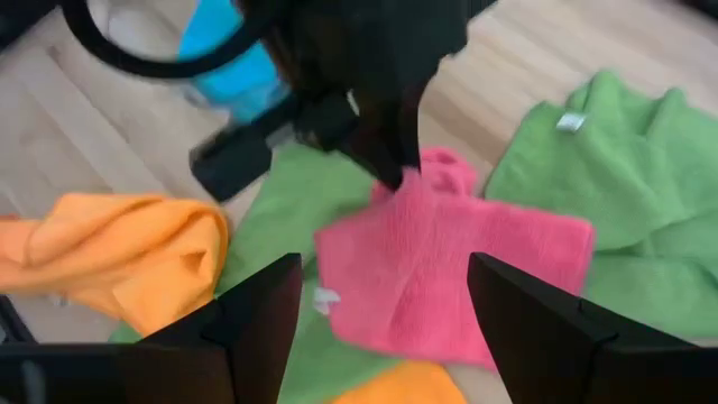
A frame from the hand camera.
Find the real distance, not the image one, between point (508, 286) and point (298, 226). Say it as you would aloud.
twenty-eight centimetres
What's the distance from my viewpoint to point (333, 291)? Say it as you would aloud.
twenty-nine centimetres
Which one is farther, camera-wise: point (298, 226) or point (508, 286)?
point (298, 226)
Check: point (587, 81) nearer than 30 centimetres to camera?
no
